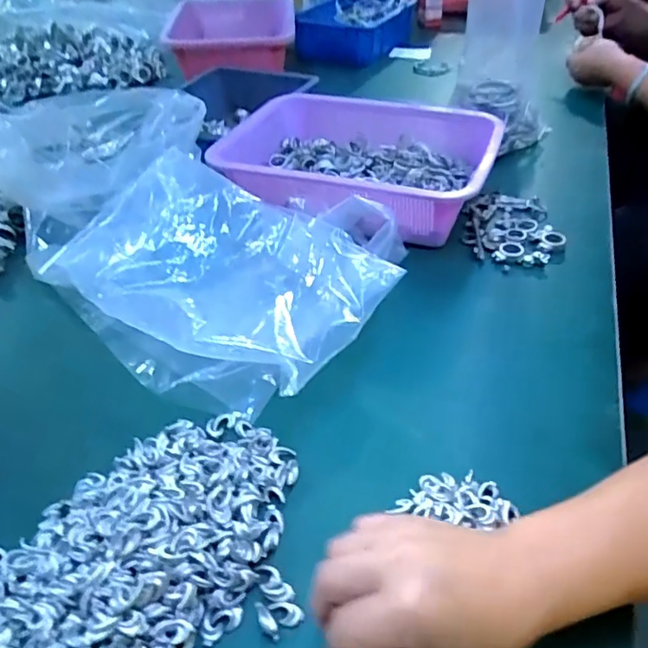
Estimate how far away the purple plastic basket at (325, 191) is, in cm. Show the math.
Opposite edges: (234, 128), (481, 188)
True span ≈ 28.4 cm
Span in the image = √((481 - 234)² + (188 - 128)²) = 254 px
Focal length ≈ 570 px
Distance = focal length · true span / span in the image = 570 · 28.4 / 254 = 63.7 cm
